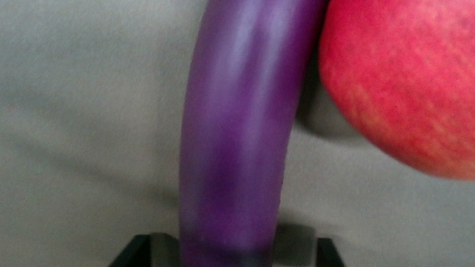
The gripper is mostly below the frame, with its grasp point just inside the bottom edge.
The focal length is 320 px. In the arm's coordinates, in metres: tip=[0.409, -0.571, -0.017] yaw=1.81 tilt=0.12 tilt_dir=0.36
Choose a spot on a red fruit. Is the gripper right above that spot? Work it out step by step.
Red fruit: pixel (426, 51)
Spot straight below the gripper: (233, 260)
Gap right in the picture ≈ 0.051 m
Gap up in the picture ≈ 0.098 m
Picture right, in the arm's axes = (cos(yaw), sin(yaw)) = (cos(1.81), sin(1.81)) = (-0.237, 0.972)
Picture up, in the arm's axes = (-sin(yaw), cos(yaw)) = (-0.972, -0.237)
Move = gap right · picture right + gap up · picture up = 0.051 · (-0.237, 0.972) + 0.098 · (-0.972, -0.237) = (-0.107, 0.026) m
Goal = tip + move = (0.409, -0.571) + (-0.107, 0.026) = (0.302, -0.545) m
Distance to move = √((-0.107)² + 0.026²) = 0.110 m
Lined up (within 0.02 m)? 0.110 ≥ 0.02, so no
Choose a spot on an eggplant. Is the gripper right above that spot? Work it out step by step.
Eggplant: pixel (243, 101)
Spot straight below the gripper: (233, 260)
Gap right in the picture ≈ 0.008 m
Gap up in the picture ≈ 0.086 m
Picture right, in the arm's axes = (cos(yaw), sin(yaw)) = (cos(1.81), sin(1.81)) = (-0.237, 0.972)
Picture up, in the arm's axes = (-sin(yaw), cos(yaw)) = (-0.972, -0.237)
Move = gap right · picture right + gap up · picture up = 0.008 · (-0.237, 0.972) + 0.086 · (-0.972, -0.237) = (-0.085, -0.013) m
Goal = tip + move = (0.409, -0.571) + (-0.085, -0.013) = (0.324, -0.584) m
Distance to move = √((-0.085)² + (-0.013)²) = 0.086 m
Lined up (within 0.02 m)? 0.086 ≥ 0.02, so no
